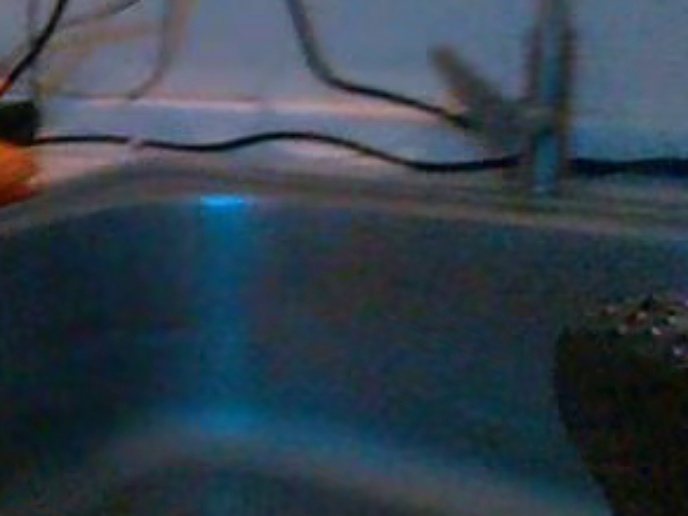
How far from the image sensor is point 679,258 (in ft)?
1.52

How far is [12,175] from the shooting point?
0.55m

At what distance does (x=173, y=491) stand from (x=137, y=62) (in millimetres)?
315

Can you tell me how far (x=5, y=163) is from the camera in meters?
0.57

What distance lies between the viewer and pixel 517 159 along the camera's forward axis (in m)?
0.55

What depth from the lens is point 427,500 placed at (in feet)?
1.74

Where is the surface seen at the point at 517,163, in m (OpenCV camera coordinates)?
(0.095, -0.053, 0.558)

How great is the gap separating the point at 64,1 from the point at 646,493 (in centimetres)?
59.3

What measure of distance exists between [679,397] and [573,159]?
49.0cm

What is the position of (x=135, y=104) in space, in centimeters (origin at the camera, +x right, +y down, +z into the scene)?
(-15.4, -11.4, 69.1)

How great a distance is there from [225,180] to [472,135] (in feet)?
0.49

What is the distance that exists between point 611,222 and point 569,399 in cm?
39.3

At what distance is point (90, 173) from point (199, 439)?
0.610 ft

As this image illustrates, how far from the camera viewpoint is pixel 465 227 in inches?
19.95

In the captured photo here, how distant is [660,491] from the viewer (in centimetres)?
9.0

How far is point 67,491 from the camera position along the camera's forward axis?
52.1 cm

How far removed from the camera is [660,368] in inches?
3.50

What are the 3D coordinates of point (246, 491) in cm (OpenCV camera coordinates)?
(-5.7, 13.4, 54.5)
